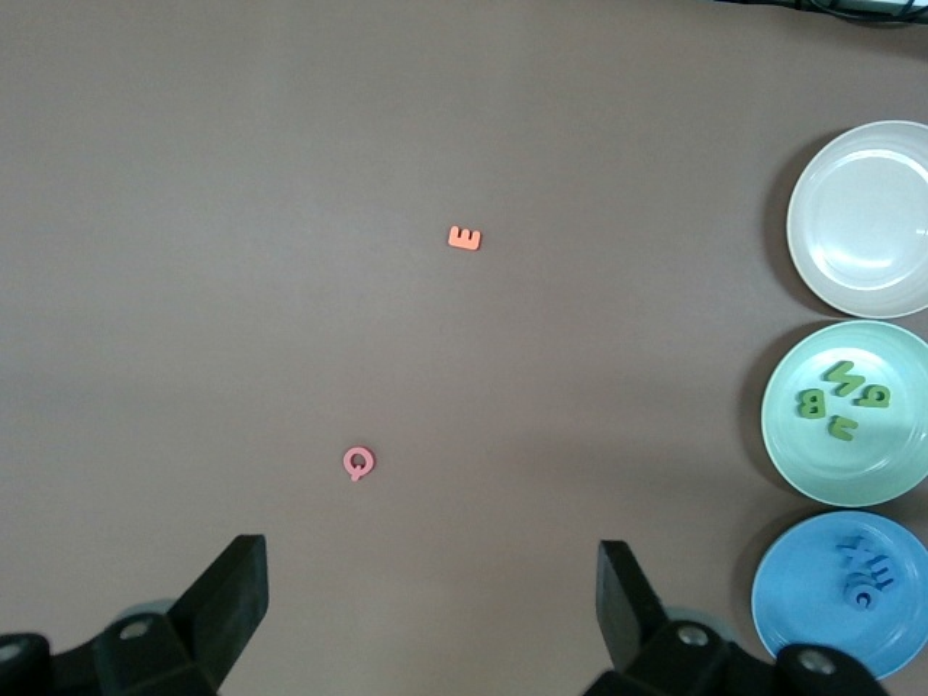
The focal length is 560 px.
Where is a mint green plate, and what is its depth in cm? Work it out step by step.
Pixel: (846, 398)
Opposite edges: (844, 322), (844, 505)
Apparent size = 505 - 322 = 183 px
Physical size ≈ 19.5 cm
Distance = focal length * physical size / apparent size = 560 * 19.5 / 183 = 59.7 cm
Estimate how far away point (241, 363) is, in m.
0.62
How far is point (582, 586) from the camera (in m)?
0.63
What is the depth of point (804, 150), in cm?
58.6
